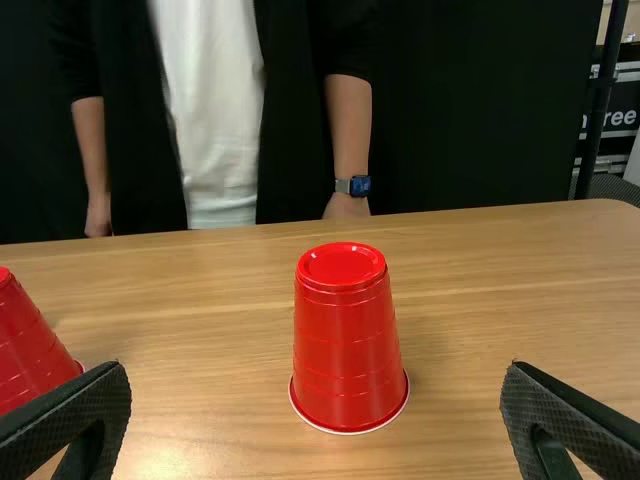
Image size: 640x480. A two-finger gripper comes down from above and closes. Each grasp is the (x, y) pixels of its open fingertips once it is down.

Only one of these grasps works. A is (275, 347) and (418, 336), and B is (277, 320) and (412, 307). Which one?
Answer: B

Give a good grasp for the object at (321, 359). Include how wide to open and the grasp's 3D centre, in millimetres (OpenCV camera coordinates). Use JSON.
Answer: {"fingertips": [[280, 310], [407, 302]], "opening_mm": 87, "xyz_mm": [21, 44, 266]}

